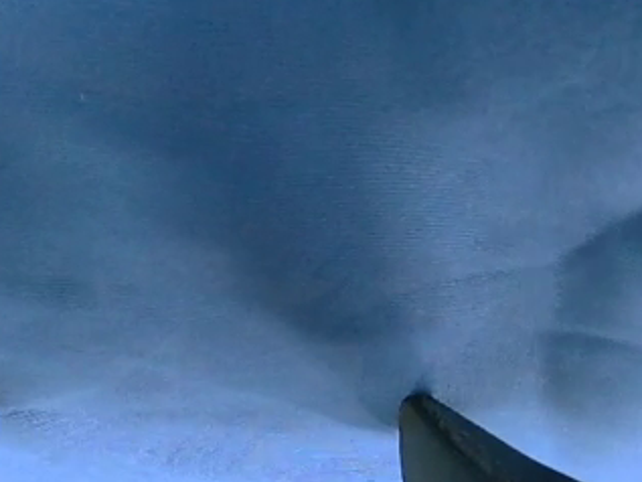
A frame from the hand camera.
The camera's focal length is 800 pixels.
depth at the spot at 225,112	4 in
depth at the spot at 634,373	5 in
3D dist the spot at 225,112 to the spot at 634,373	3 in
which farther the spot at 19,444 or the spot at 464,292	The spot at 19,444
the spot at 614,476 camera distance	6 in
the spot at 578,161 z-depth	4 in
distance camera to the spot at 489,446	4 in
